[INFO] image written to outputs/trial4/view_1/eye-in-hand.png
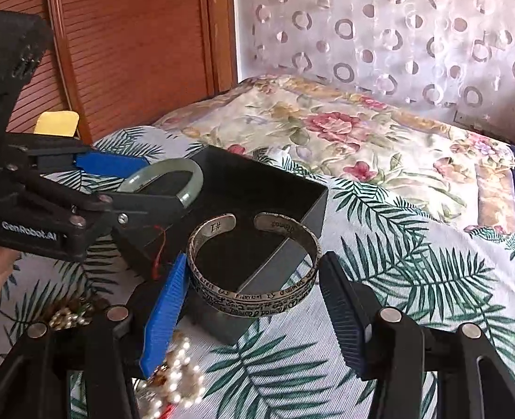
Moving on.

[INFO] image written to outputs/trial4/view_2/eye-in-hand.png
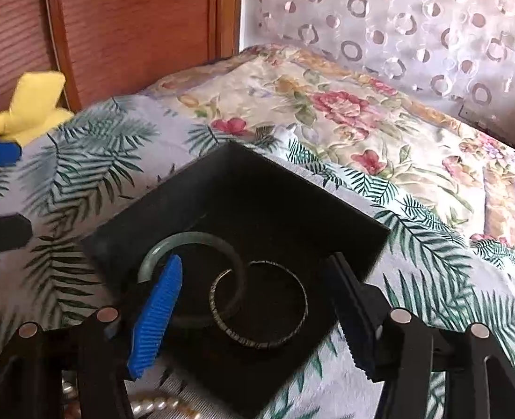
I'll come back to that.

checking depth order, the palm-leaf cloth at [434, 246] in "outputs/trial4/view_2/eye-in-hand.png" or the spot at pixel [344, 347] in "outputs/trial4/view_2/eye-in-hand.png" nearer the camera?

The spot at pixel [344, 347] in "outputs/trial4/view_2/eye-in-hand.png" is closer.

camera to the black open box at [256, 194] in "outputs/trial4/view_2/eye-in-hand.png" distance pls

That's 19.7 centimeters.

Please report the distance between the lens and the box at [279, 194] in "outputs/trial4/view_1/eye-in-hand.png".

Around 23.7 centimeters.

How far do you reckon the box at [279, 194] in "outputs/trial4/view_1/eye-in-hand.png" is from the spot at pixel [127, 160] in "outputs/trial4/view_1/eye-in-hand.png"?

It's about 12.5 centimeters.

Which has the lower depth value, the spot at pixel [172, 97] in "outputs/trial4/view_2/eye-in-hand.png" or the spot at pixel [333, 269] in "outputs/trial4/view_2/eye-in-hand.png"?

Pretty sure it's the spot at pixel [333, 269] in "outputs/trial4/view_2/eye-in-hand.png".

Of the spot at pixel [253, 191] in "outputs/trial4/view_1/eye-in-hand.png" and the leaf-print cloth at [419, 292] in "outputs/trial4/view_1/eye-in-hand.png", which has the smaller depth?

I'd say the leaf-print cloth at [419, 292] in "outputs/trial4/view_1/eye-in-hand.png".

